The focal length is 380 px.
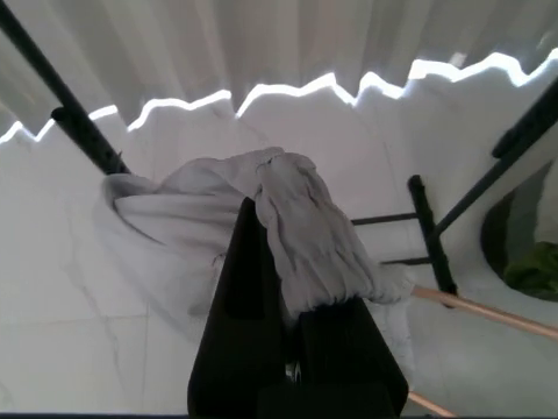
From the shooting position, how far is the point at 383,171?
4.188 feet

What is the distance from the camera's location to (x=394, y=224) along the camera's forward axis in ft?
3.94

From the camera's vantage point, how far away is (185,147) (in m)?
1.34

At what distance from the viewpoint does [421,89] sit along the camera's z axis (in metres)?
1.41

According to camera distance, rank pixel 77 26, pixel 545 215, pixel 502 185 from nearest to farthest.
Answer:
pixel 545 215 → pixel 77 26 → pixel 502 185

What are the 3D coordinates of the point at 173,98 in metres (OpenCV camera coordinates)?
(-0.397, -0.420, 1.390)

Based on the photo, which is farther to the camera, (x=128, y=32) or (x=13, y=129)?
(x=13, y=129)

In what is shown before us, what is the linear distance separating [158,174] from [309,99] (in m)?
0.61

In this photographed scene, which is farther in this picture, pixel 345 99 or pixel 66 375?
pixel 345 99

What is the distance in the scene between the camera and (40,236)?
3.990ft

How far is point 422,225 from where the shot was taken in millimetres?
1174

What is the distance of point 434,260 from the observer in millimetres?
1128

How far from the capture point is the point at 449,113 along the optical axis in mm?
1360

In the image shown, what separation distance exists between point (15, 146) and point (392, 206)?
55.40 inches

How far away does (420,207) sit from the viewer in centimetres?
118.9

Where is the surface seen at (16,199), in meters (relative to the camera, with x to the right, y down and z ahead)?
(-0.953, -0.036, 1.274)

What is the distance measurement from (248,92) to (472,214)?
2.792ft

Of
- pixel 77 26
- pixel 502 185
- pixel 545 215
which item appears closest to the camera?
pixel 545 215

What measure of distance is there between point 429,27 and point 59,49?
1147 mm

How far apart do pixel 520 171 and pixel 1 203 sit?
176.1cm

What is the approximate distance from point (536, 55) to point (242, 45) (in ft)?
3.21

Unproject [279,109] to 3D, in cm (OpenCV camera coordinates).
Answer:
(0.0, -36.4, 139.0)

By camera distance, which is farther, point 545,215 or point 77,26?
point 77,26
